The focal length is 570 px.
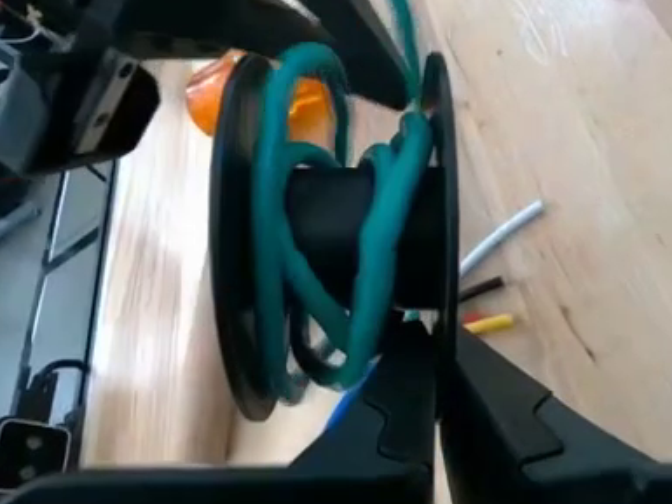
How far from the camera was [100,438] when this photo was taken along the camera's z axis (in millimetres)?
368

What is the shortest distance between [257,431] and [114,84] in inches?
6.83

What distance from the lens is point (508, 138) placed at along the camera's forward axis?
255mm

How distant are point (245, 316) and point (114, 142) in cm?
13.6

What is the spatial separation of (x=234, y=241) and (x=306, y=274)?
0.016 m

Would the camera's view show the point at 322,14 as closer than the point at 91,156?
Yes

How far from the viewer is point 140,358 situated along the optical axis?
37.5 centimetres

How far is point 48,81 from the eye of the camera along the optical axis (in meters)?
0.171

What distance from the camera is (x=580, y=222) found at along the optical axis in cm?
21.6

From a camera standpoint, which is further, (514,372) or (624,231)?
(624,231)

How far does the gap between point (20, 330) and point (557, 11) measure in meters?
2.591

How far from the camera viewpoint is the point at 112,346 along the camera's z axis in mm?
404

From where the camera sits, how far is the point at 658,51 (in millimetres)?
222

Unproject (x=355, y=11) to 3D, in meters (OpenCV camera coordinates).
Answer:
(0.005, -0.062, 0.146)

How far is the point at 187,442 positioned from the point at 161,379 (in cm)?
8.4

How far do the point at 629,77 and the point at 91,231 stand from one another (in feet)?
7.873

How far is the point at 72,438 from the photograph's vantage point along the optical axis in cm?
37.4

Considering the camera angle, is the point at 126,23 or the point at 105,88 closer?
the point at 126,23

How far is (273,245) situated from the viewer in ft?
0.346

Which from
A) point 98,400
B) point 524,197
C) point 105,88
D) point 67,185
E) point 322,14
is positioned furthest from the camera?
point 67,185

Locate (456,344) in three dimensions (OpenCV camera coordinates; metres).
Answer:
(0.019, 0.015, 0.088)

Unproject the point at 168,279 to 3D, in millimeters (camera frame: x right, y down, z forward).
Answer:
(-113, 19, 392)

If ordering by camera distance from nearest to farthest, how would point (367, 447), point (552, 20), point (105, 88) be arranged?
point (367, 447) < point (105, 88) < point (552, 20)
